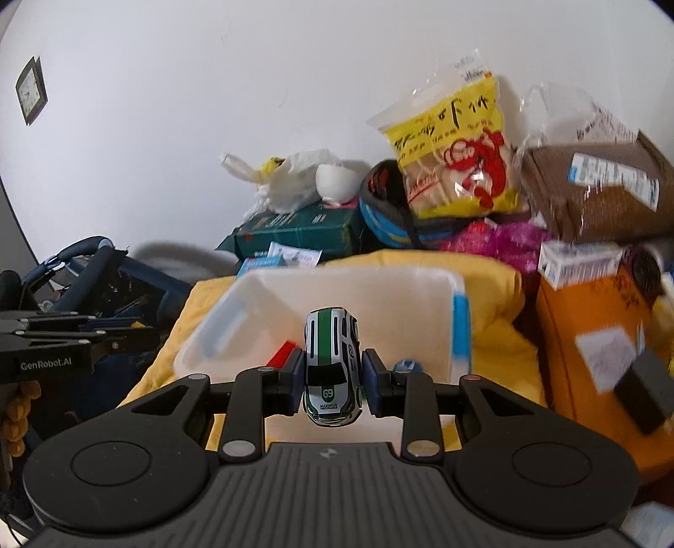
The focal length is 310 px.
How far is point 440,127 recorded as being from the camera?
1.603ft

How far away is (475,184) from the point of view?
445 mm

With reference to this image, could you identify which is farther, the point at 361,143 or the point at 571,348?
the point at 361,143

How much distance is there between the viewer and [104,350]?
15.5 cm

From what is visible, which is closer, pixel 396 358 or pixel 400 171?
pixel 396 358

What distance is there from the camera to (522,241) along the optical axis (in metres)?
0.441

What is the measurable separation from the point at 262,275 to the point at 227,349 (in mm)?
106

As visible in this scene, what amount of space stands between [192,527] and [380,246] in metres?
0.606

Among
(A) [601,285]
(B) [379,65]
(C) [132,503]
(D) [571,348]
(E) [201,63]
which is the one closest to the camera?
(C) [132,503]

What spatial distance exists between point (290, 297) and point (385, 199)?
266mm

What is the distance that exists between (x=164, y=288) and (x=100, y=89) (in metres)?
0.722

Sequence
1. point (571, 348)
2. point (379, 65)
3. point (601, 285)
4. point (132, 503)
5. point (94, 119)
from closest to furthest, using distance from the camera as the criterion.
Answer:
point (132, 503) → point (571, 348) → point (601, 285) → point (379, 65) → point (94, 119)

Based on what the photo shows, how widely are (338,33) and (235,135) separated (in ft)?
1.198

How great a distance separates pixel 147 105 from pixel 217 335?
0.792 metres

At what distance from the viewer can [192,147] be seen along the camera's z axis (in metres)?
0.757

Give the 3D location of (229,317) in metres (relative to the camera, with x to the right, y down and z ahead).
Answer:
(-0.129, 0.041, 0.367)

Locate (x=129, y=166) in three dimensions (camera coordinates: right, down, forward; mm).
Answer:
(-692, -394, 837)

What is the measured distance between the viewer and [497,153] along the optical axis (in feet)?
1.378

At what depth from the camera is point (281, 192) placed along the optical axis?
0.630 metres

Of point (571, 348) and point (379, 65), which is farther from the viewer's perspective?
point (379, 65)

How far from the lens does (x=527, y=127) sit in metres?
0.412

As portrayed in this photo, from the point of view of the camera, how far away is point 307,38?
51.5 centimetres

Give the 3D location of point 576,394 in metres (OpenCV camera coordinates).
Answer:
(0.247, 0.113, 0.237)
